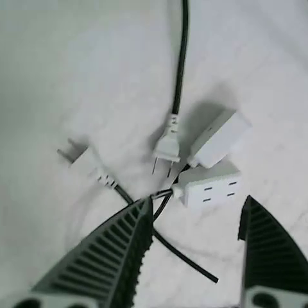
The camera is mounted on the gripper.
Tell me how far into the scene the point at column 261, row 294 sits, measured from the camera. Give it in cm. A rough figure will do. 7 cm
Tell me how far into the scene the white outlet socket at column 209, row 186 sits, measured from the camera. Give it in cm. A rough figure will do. 23 cm
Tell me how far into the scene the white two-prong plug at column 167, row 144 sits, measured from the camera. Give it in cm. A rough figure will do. 23 cm
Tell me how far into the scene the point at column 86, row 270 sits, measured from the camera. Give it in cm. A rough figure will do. 9 cm
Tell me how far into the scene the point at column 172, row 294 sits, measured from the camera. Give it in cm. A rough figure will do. 28 cm
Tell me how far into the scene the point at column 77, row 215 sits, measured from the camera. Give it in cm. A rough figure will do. 25 cm
